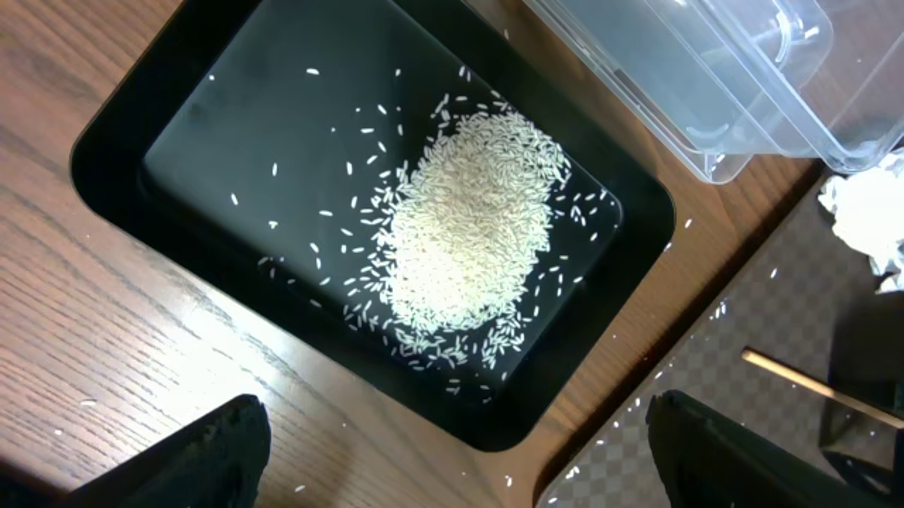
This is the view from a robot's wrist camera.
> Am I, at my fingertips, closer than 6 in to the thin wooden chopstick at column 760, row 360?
No
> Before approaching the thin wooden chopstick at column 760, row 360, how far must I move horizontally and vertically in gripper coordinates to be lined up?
9.1 in right; 5.9 in down
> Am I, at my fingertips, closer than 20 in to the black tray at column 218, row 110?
Yes
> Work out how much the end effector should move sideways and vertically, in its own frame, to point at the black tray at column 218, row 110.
5.0 in left; 1.3 in up
